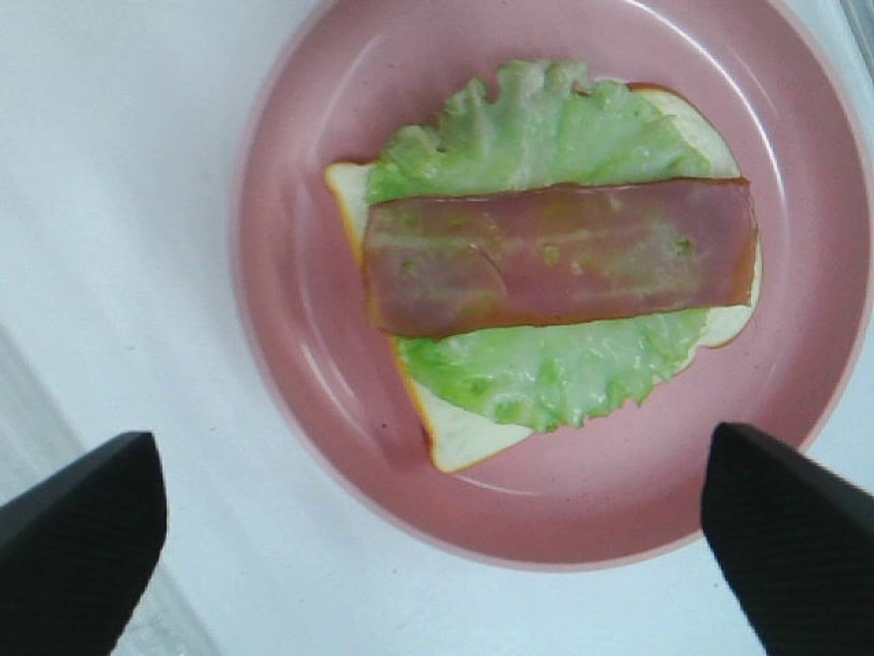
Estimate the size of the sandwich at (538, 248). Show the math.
Physical span ≈ 12.9 cm
Opposite edges: (372, 322), (733, 163)
Apparent span = sqrt((733 - 372)^2 + (322 - 163)^2) = 394 px
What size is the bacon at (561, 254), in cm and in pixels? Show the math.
Physical span ≈ 12.6 cm
Opposite edges: (365, 272), (756, 238)
Apparent span = sqrt((756 - 365)^2 + (272 - 238)^2) = 392 px
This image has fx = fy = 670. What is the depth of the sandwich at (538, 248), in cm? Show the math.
Depth = focal length * physical span / apparent span = 670 * 12.9 / 394 = 21.9 cm
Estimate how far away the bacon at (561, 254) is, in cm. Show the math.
Depth = focal length * physical span / apparent span = 670 * 12.6 / 392 = 21.5 cm
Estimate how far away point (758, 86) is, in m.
0.228
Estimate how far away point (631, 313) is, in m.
0.220
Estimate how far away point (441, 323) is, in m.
0.213
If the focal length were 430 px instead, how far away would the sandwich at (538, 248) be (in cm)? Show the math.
Depth = focal length * physical span / apparent span = 430 * 12.9 / 394 = 14.1 cm
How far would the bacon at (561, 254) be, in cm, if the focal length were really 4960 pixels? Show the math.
Depth = focal length * physical span / apparent span = 4960 * 12.6 / 392 = 159.4 cm
